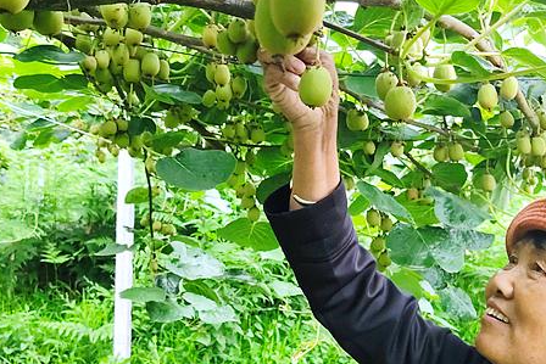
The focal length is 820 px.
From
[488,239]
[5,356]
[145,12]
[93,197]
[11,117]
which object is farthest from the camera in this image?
[93,197]

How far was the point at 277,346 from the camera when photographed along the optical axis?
362 centimetres

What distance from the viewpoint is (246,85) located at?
119 centimetres

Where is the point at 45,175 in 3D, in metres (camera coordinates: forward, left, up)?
(4.97, 1.36, 0.04)

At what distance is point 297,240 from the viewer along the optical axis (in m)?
1.00

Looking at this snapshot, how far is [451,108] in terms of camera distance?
1218mm

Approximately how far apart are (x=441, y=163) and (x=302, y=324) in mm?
2650

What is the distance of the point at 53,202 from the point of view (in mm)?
4681

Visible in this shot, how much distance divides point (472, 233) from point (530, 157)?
152mm

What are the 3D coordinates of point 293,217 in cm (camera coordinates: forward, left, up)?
(99, -2, -4)

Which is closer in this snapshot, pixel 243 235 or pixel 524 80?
pixel 524 80

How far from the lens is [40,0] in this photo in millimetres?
694

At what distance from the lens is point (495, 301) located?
1021mm

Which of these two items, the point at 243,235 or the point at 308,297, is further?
the point at 243,235

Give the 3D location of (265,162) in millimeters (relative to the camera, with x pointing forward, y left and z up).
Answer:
(1415, 13, 34)

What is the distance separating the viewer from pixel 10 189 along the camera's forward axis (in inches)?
185

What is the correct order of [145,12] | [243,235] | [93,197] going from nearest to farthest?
[145,12] < [243,235] < [93,197]

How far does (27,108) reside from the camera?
2020 millimetres

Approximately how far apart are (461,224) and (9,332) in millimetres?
2868

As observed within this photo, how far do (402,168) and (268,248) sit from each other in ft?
1.04

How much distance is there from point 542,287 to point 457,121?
613 millimetres

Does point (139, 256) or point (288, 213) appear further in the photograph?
point (139, 256)

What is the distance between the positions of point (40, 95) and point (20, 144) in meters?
0.48
